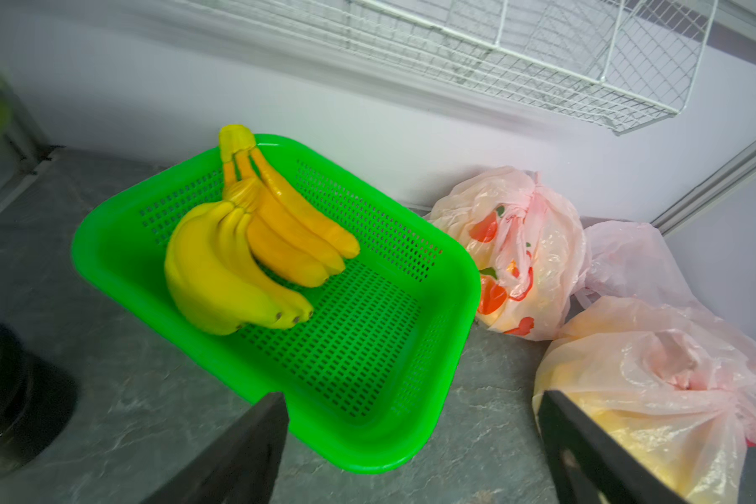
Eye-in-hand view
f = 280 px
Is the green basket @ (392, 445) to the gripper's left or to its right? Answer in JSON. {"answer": "left"}
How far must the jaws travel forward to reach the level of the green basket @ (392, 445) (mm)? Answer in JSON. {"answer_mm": 76}
